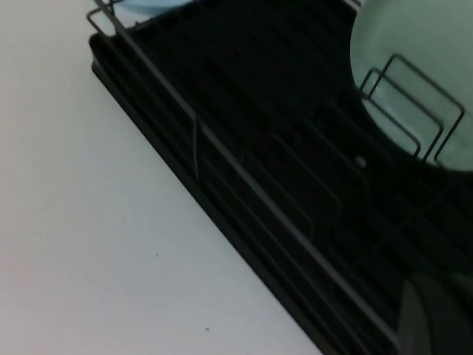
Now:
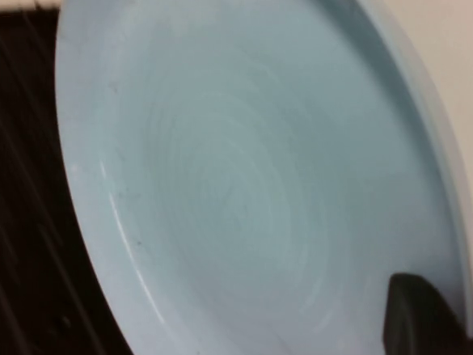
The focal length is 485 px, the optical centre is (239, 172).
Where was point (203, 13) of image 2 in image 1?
out of view
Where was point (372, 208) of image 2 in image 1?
out of view
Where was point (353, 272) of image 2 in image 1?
out of view
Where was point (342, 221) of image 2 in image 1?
out of view
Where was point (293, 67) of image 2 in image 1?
out of view
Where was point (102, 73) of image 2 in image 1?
out of view
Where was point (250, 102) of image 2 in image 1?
out of view
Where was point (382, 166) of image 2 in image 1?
out of view
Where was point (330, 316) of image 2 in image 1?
out of view
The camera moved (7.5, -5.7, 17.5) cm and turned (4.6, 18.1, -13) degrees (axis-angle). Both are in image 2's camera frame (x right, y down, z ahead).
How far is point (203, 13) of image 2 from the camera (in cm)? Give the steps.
In image 1: out of view, so can't triangulate
Estimated depth ≈ 14.6 cm
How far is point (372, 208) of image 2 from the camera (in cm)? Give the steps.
In image 1: out of view, so can't triangulate
Estimated depth ≈ 12.9 cm
